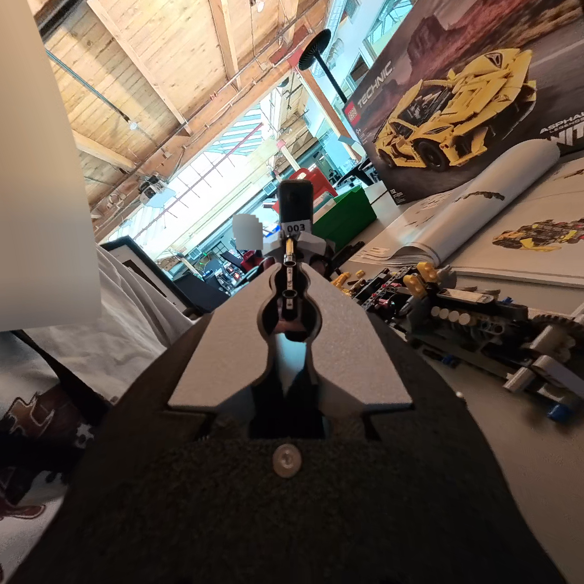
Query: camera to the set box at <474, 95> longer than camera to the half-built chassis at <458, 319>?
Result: Yes
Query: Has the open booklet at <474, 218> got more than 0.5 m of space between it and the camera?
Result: No
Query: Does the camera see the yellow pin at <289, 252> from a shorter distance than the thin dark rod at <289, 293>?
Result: No
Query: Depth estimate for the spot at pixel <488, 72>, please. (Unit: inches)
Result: Somewhere near 12.1 in.
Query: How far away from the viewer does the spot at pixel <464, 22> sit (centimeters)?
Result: Roughly 29.6 cm.
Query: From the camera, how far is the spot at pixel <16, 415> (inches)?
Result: Roughly 6.7 in from the viewpoint.
